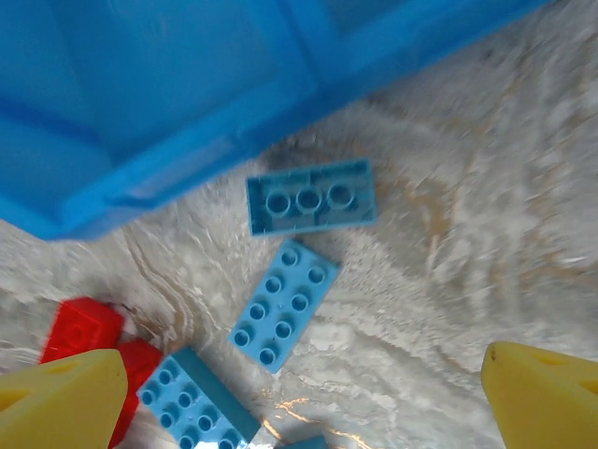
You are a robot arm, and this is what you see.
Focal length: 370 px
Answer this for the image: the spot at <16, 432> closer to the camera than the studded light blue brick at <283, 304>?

yes

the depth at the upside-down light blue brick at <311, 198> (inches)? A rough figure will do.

approx. 7 in

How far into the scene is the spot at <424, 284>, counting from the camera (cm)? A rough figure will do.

approx. 19 cm

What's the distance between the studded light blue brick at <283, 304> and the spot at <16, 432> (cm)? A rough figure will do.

approx. 13 cm

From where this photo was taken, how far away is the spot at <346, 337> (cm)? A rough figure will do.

approx. 20 cm

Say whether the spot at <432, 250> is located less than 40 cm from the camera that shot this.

yes

